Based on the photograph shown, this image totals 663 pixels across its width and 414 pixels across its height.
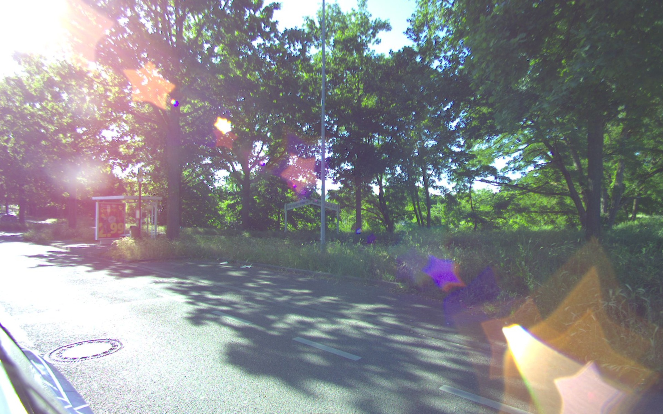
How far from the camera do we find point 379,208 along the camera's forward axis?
2634 cm

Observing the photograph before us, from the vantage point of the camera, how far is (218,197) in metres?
34.6

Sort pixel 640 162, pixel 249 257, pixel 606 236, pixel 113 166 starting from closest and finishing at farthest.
pixel 249 257, pixel 606 236, pixel 640 162, pixel 113 166

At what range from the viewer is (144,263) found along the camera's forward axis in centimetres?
1138

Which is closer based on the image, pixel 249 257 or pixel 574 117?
pixel 574 117

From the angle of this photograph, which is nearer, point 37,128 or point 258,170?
point 37,128

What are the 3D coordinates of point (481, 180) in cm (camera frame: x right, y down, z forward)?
(905, -141, 2014)

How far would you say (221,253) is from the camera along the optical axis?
11901mm

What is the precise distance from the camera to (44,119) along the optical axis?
910 inches

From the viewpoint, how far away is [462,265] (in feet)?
22.7

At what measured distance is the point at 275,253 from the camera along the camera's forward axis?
440 inches

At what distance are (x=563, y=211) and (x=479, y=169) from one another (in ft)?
22.2

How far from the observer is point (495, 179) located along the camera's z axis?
22.4 m

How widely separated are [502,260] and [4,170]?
4440cm

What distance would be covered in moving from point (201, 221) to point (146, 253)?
65.0 ft

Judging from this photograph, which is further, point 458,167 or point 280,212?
point 280,212

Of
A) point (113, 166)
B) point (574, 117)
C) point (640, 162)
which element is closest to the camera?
point (574, 117)

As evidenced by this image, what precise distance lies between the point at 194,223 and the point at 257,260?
23.2 meters

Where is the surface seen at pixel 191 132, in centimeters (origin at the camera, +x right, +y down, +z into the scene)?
(-709, -376, 1808)

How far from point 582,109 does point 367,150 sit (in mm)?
7728

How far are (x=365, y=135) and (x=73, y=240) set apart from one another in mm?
19663

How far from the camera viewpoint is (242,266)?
416 inches

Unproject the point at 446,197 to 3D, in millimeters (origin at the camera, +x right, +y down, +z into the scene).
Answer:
(6861, -455, 19692)
